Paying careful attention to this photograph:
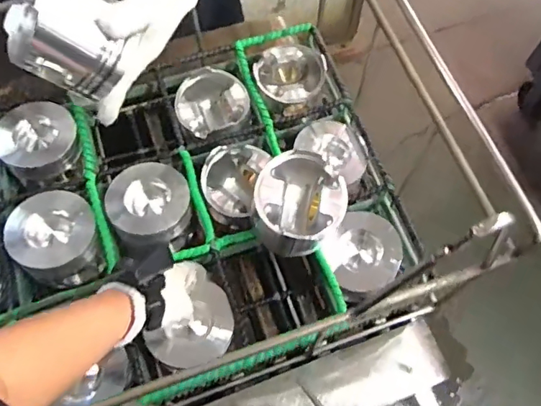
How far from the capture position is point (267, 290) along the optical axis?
73.2 centimetres

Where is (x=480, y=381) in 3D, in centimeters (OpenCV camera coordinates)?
(56.9, 48.3, 130.0)

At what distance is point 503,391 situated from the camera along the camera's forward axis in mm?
1281

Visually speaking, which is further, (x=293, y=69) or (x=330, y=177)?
(x=293, y=69)

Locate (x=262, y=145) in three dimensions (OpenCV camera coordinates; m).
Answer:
(-0.011, -0.089, 0.761)

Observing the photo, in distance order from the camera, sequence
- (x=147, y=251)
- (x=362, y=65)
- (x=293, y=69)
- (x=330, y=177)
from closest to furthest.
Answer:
(x=330, y=177) < (x=147, y=251) < (x=293, y=69) < (x=362, y=65)

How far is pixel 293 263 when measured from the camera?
0.736 metres

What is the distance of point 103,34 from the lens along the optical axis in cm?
50.7

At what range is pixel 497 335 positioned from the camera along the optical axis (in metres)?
1.340

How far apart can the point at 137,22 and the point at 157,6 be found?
3.4 cm

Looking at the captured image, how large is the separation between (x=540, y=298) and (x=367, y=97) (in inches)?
35.14

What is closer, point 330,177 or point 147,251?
point 330,177

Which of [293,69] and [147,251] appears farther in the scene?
[293,69]

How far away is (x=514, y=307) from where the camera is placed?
1365 mm

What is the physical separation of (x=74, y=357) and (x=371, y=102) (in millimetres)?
1524

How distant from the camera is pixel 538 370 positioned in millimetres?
1290

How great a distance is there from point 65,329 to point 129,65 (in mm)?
279

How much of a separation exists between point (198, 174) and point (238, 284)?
18.0cm

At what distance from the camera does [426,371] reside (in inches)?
26.88

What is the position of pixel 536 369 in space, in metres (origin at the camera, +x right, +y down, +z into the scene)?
(0.720, 0.451, 1.290)

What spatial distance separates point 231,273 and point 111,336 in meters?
0.268

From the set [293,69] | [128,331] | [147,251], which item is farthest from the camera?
[293,69]

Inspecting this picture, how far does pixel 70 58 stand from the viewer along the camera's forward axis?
0.511 meters
